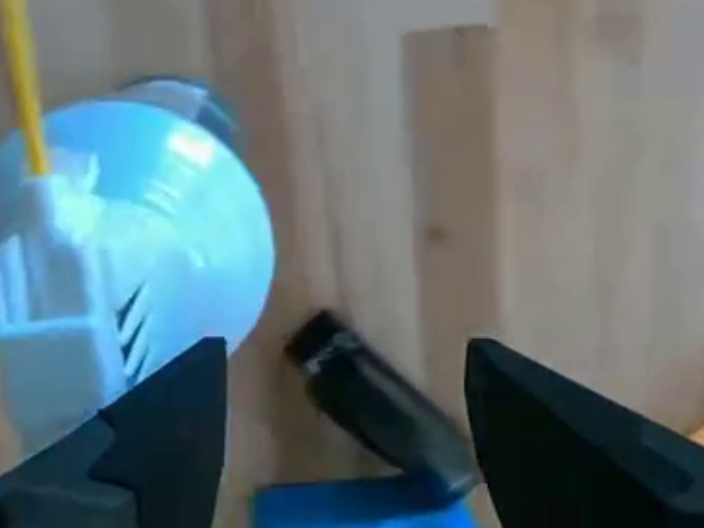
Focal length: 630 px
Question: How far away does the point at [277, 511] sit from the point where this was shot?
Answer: That's 33.7 centimeters.

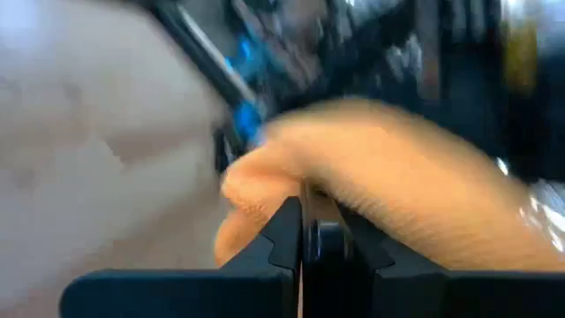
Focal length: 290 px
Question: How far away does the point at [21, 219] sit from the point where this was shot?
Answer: That's 21.7 centimeters.

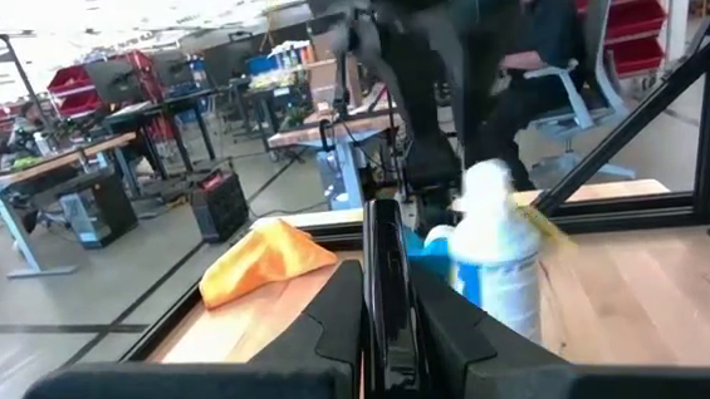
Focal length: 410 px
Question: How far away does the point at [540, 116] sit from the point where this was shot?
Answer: That's 235.8 centimeters.

